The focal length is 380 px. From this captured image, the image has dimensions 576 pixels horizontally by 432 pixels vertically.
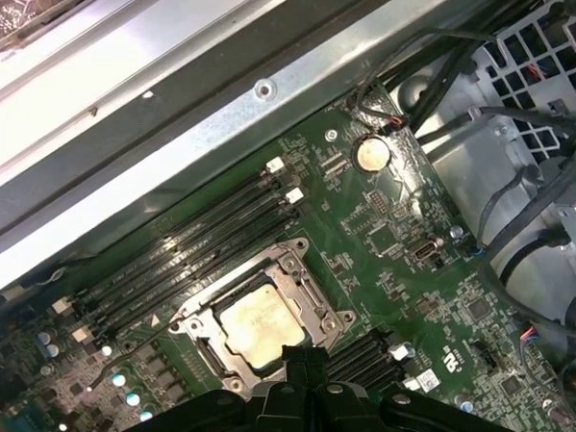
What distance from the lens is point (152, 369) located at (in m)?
0.24

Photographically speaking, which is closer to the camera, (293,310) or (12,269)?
(12,269)

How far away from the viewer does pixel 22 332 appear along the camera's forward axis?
0.773ft

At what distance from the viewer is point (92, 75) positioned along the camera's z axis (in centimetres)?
25.3

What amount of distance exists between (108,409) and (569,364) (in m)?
0.31

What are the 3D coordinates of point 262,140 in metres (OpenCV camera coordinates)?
(-0.015, -0.044, 0.221)

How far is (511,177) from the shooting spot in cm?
26.2

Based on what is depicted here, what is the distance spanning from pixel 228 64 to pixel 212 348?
0.20 meters

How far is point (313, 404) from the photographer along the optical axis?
11.3 centimetres

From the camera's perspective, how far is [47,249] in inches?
3.38

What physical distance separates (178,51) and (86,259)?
148mm

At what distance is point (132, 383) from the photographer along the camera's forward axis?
9.48 inches

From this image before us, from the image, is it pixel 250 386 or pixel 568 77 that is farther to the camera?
pixel 250 386

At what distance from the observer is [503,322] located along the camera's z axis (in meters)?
0.25

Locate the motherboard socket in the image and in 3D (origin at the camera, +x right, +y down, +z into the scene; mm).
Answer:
[313,292], at (16, 48, 239)

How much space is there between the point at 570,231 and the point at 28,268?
0.21 m

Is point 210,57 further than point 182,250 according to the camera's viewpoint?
No

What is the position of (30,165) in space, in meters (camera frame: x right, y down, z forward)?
(-0.057, -0.011, 0.083)
